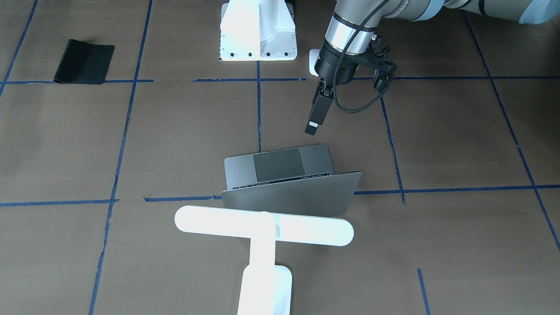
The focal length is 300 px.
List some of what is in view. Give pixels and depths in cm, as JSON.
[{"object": "grey open laptop", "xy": [302, 183], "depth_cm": 64.1}, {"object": "white desk lamp", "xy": [266, 289], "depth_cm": 41.6}]
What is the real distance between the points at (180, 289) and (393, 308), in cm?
51.7
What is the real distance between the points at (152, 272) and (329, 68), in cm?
63.6
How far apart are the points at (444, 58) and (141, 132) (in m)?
1.05
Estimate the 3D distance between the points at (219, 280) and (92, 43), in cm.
89.3
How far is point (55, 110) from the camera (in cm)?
92.1
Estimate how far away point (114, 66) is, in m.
0.99
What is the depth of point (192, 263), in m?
0.76
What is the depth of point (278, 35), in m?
1.06
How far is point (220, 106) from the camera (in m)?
0.95
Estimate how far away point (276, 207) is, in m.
0.71
